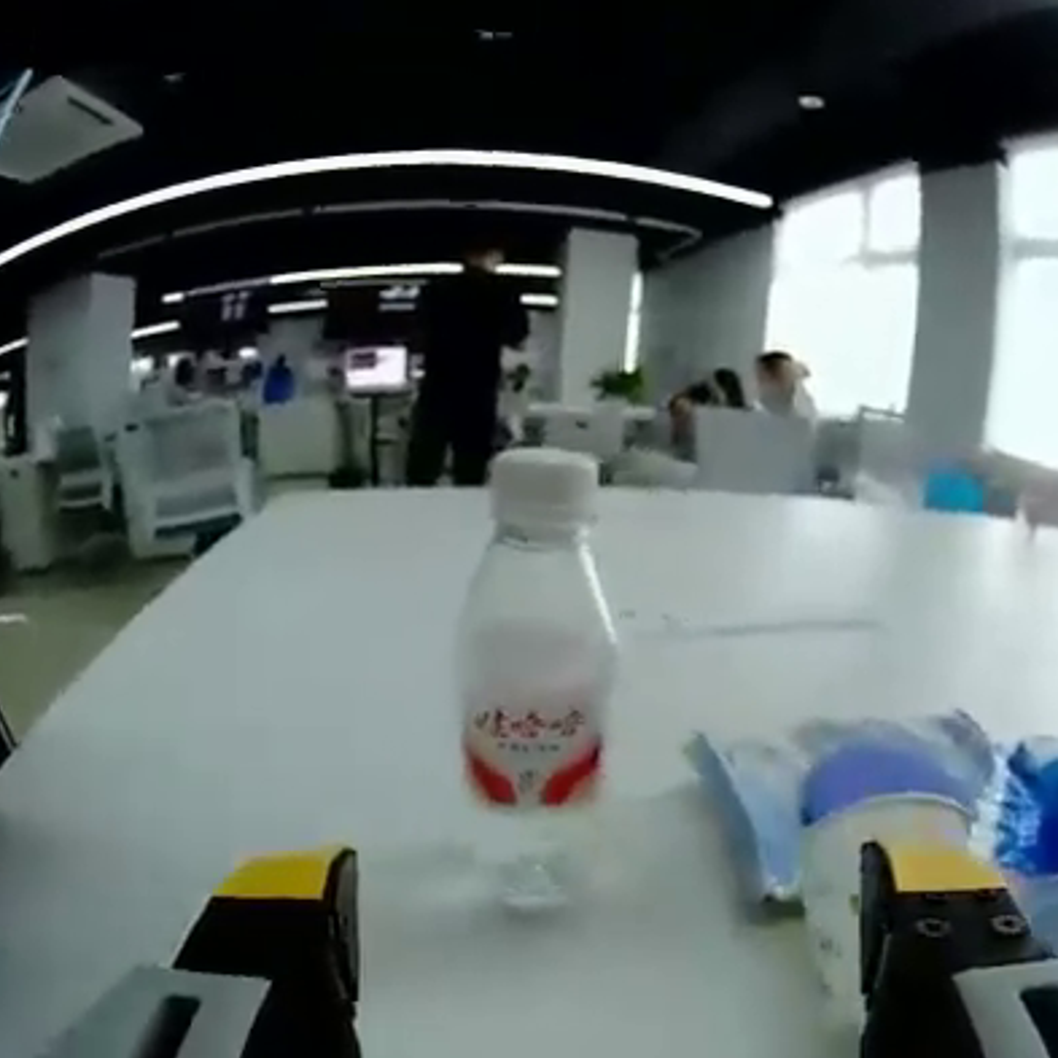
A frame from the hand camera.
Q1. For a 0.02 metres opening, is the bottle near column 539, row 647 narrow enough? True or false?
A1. False

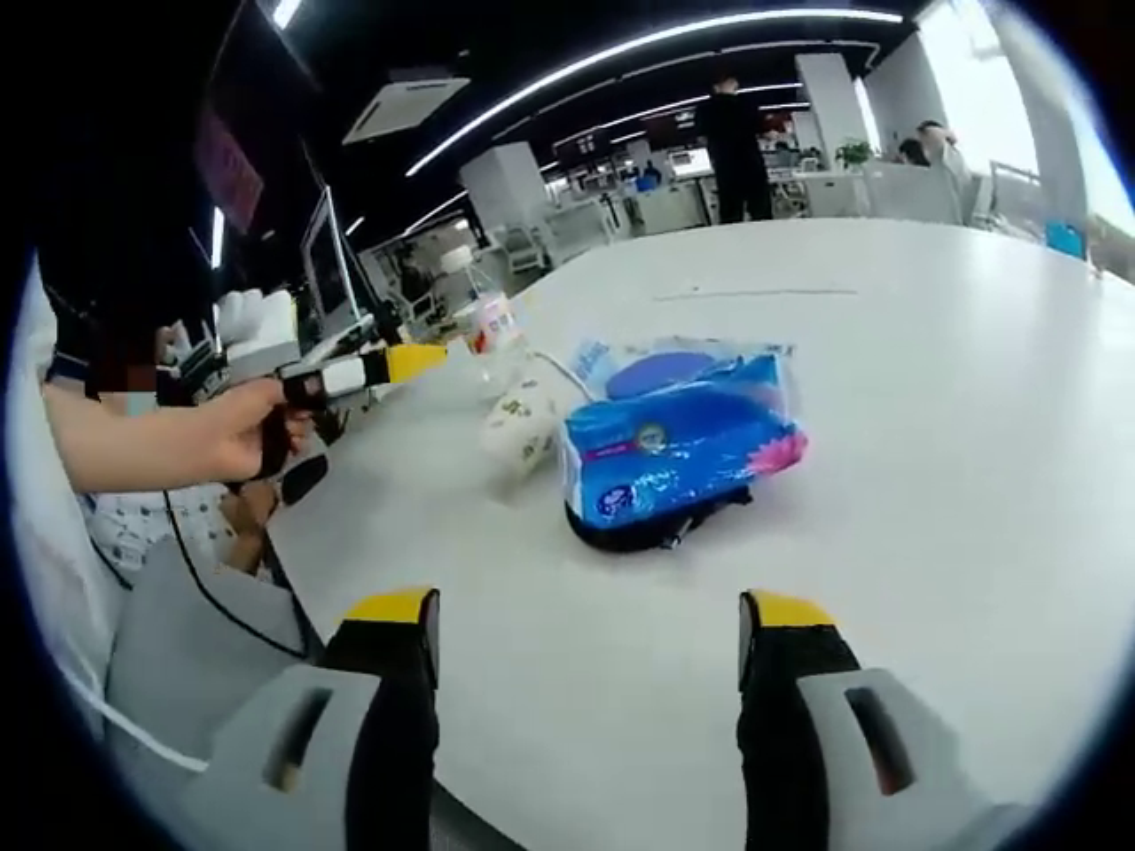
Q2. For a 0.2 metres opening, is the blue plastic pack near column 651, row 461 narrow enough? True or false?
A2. True

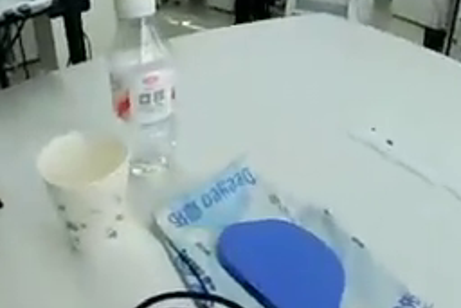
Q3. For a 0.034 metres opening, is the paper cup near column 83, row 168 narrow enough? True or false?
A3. False

